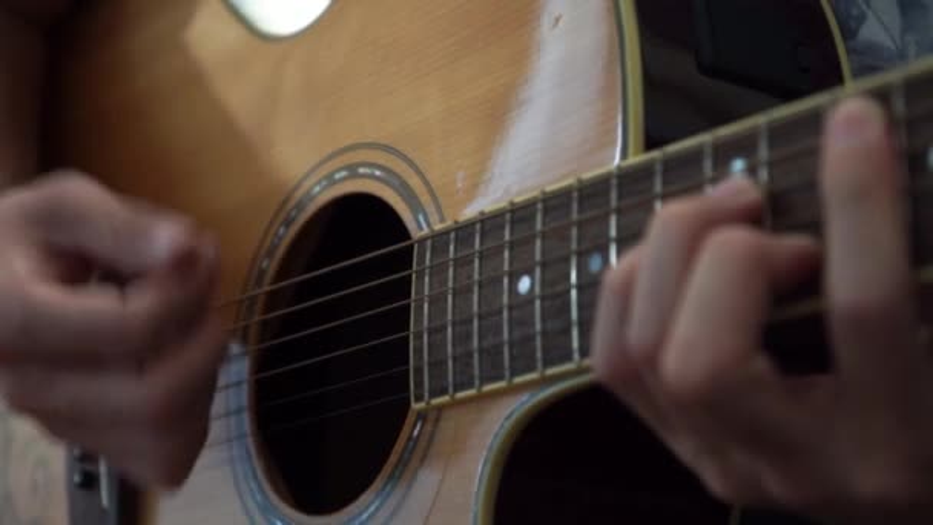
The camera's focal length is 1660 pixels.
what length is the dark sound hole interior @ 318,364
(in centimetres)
10.0 centimetres.
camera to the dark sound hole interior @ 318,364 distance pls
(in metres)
0.522 metres.
